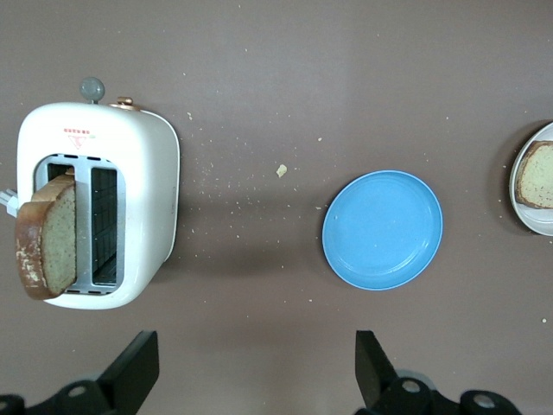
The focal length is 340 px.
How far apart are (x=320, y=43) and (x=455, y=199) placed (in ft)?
1.092

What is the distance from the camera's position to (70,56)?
453 millimetres

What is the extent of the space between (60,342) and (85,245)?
0.990 ft

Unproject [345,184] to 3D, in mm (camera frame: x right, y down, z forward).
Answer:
(104, -42, 532)

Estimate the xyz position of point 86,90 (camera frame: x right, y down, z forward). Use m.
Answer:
(-0.196, -0.123, 0.338)

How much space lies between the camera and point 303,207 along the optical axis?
533 mm

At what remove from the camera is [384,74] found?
1.640 ft

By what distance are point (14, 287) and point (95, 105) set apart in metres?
0.369

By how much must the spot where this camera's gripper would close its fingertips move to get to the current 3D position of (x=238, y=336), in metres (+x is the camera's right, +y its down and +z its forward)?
(-0.060, 0.154, 0.410)

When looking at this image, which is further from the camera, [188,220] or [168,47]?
[188,220]

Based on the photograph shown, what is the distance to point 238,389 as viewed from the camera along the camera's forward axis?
597mm

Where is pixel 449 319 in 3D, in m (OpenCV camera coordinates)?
(0.311, 0.198, 0.607)

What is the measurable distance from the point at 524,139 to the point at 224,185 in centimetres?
49.3

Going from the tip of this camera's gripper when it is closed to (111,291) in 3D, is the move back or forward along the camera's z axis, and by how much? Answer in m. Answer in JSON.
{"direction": "forward", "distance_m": 0.203}

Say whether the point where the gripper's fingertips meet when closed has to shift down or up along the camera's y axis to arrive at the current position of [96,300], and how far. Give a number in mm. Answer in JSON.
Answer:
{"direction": "down", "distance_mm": 35}

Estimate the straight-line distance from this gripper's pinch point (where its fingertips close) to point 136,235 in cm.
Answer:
24.0

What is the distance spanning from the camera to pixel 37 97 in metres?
0.461

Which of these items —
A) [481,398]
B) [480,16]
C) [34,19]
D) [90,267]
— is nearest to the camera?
[481,398]

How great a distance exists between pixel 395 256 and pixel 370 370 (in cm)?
46.7

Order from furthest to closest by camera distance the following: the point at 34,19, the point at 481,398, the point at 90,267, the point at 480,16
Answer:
the point at 480,16 → the point at 34,19 → the point at 90,267 → the point at 481,398

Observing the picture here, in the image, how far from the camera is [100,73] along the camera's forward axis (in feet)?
1.515

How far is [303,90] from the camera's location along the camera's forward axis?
49.4 cm

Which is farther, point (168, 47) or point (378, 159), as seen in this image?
point (378, 159)

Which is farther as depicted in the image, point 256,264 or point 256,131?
point 256,264

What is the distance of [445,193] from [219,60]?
0.413 metres

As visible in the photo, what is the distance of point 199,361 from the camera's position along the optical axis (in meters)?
0.577

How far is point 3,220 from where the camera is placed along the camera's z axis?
1.613 feet
